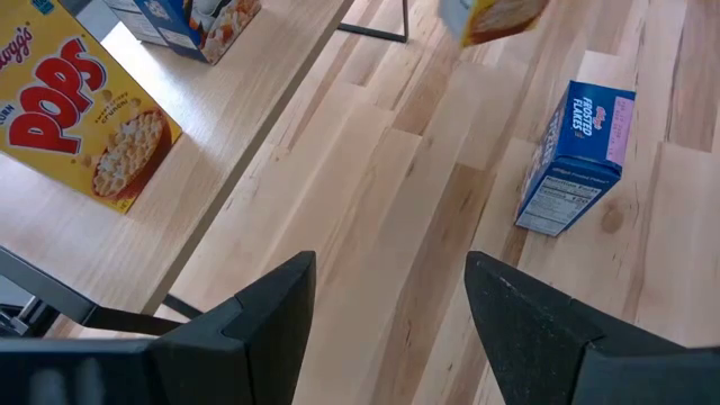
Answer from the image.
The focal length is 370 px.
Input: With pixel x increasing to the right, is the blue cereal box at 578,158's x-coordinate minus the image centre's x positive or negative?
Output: positive
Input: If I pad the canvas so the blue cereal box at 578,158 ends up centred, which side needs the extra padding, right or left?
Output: right
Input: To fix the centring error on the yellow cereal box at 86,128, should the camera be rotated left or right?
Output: left
